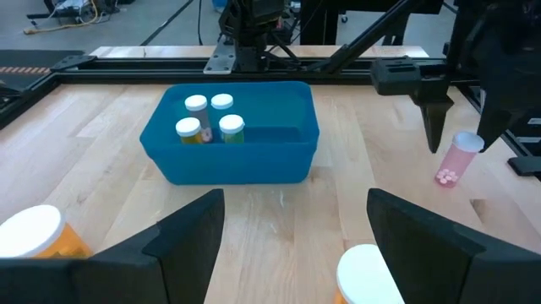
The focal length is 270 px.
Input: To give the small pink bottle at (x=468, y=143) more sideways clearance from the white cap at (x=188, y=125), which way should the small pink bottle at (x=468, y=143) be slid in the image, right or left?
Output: right
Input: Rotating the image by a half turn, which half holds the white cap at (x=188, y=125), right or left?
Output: right
